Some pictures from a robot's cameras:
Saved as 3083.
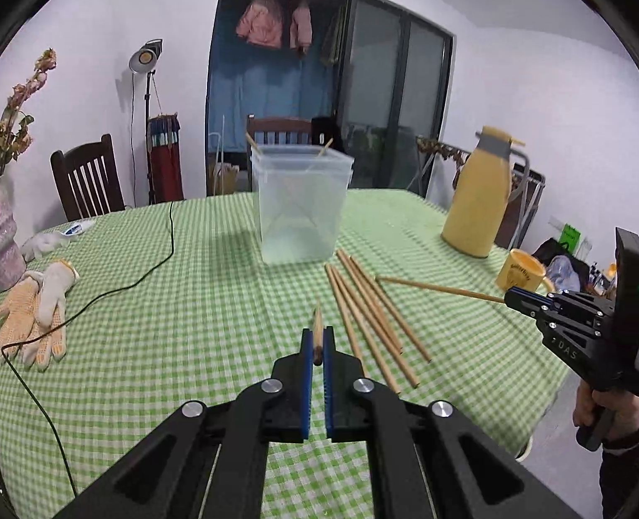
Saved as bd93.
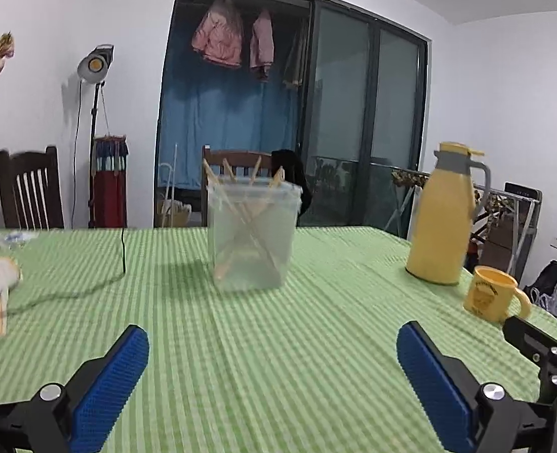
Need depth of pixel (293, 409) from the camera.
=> 0.27 m
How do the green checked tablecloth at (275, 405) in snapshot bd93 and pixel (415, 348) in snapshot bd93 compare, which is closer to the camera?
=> Pixel (415, 348) in snapshot bd93
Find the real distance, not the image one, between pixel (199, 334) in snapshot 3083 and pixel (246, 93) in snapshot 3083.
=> 3.16 m
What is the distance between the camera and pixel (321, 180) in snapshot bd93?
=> 2.60 m
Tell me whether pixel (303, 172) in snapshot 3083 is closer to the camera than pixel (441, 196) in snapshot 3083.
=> Yep
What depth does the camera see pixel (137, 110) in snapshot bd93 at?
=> 1.76 m
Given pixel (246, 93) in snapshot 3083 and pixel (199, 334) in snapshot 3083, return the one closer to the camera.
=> Pixel (199, 334) in snapshot 3083
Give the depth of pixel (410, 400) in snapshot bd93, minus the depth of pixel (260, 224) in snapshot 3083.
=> -0.10 m
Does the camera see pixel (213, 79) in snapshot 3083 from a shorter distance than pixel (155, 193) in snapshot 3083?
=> Nope
